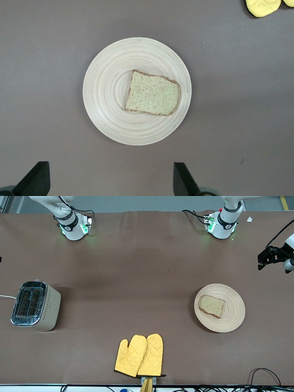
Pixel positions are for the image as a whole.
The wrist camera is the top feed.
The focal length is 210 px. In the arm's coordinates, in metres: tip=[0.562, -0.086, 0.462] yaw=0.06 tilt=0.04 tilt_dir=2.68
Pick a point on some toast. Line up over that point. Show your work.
Toast: at (151, 94)
Going straight down, the gripper lands at: (127, 106)
Error right in the image ~ 0.070 m
Error up in the image ~ 0.035 m
Image right, in the arm's axes = (cos(yaw), sin(yaw)) = (cos(0.06), sin(0.06)) = (0.998, 0.060)
Image up, in the arm's axes = (-sin(yaw), cos(yaw)) = (-0.060, 0.998)
Move = error right * image right + error up * image up = 0.070 * (0.998, 0.060) + 0.035 * (-0.060, 0.998) = (0.068, 0.039) m
Goal = tip + move = (0.562, -0.086) + (0.068, 0.039) = (0.630, -0.047) m
Distance to move = sqrt(0.068**2 + 0.039**2) = 0.078 m
Lined up before moving (within 0.02 m)? 0.078 >= 0.02, so no
